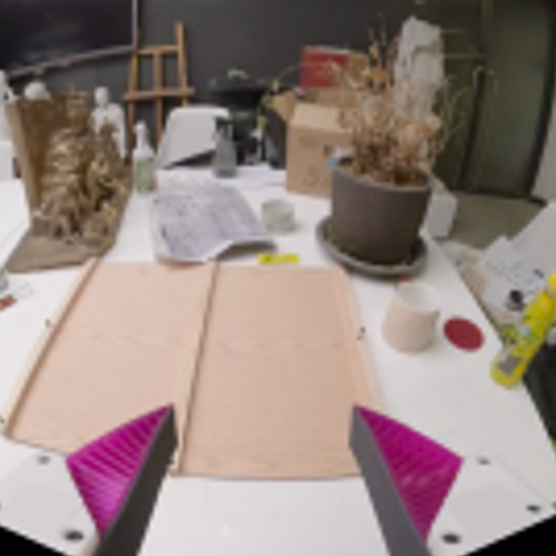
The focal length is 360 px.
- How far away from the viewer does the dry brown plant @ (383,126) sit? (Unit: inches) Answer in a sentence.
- In camera coordinates, the dry brown plant @ (383,126) has a depth of 28.5 inches.
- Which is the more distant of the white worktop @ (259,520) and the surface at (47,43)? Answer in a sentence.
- Between the white worktop @ (259,520) and the surface at (47,43), the greater distance from the camera belongs to the surface at (47,43).
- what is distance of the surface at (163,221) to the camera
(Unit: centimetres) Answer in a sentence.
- The surface at (163,221) appears at a camera distance of 90.4 centimetres.
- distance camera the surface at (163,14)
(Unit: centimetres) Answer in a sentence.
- From the lens, the surface at (163,14) is about 200.4 centimetres away.
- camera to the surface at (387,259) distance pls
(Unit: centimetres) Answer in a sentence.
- Relative to the camera, the surface at (387,259) sits at a depth of 78.4 centimetres.
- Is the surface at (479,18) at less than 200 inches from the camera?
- yes
